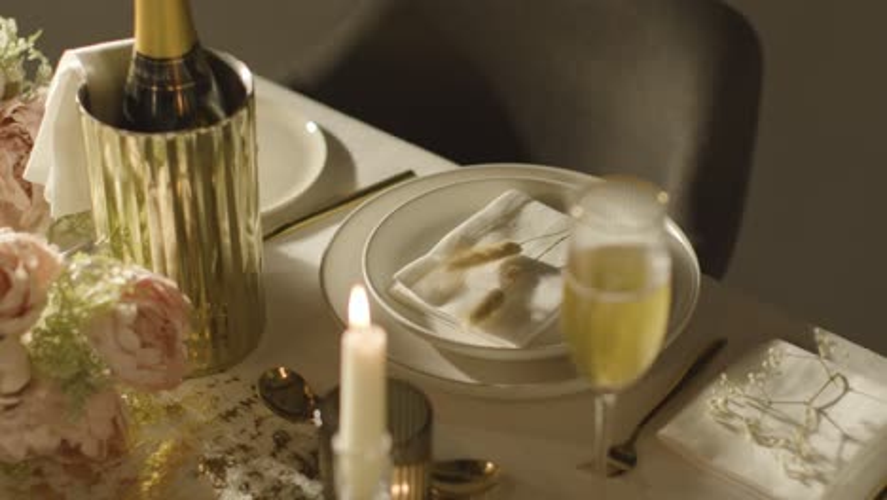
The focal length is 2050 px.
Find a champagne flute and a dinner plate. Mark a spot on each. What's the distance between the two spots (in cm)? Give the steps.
Champagne flute: at (615, 292), depth ≈ 122.2 cm
Dinner plate: at (419, 347), depth ≈ 144.3 cm
Difference across the image ≈ 12.7 cm
Depth difference = 144.3 − 122.2 = 22.1 cm
Total distance = √(difference across the image² + depth difference²) = √(12.7² + 22.1²) = 25.5 cm
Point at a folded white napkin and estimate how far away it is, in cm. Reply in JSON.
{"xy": [65, 124], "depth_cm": 144.9}
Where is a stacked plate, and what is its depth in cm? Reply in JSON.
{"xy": [419, 230], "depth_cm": 155.7}
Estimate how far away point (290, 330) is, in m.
1.487
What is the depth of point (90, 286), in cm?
130.4
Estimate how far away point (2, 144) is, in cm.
149.0
